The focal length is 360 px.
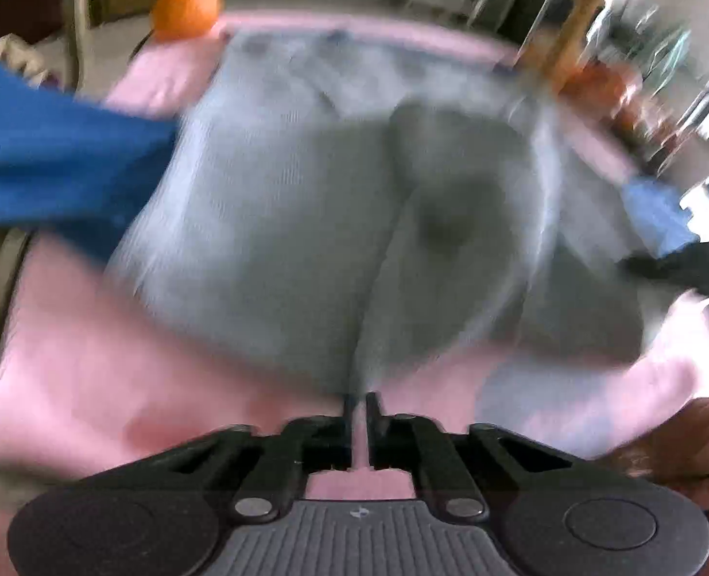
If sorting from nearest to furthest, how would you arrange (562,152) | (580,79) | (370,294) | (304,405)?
(304,405) → (370,294) → (562,152) → (580,79)

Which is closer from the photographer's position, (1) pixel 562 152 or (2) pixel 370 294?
(2) pixel 370 294

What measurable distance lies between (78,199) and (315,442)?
0.23 metres

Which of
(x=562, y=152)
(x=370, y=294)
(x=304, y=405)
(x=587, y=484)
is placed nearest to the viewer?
(x=587, y=484)

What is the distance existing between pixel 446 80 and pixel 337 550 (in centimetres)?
47.6

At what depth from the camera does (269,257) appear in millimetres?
216

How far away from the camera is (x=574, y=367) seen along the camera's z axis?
21.6 cm

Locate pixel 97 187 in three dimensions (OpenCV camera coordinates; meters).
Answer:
(-0.181, -0.075, 0.202)

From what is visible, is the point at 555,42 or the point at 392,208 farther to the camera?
the point at 555,42

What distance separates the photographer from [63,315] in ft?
0.57

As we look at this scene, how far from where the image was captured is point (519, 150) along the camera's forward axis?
0.25 metres

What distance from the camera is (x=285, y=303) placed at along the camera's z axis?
8.00 inches

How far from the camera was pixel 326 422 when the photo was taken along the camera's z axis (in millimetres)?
102

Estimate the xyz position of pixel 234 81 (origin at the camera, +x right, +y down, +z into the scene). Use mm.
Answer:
(-122, -211, 311)

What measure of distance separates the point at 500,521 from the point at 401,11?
8.259ft

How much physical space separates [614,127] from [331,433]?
2.122 feet

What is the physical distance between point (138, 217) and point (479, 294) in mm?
205

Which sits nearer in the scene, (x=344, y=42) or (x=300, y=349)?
(x=300, y=349)

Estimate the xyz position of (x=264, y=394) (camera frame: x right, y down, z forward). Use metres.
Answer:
(-0.047, 0.054, 0.177)

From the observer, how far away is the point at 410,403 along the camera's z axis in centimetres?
18.5

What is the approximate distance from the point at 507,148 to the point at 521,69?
0.37m

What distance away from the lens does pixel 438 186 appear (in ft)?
0.81

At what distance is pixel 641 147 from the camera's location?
1.564 feet
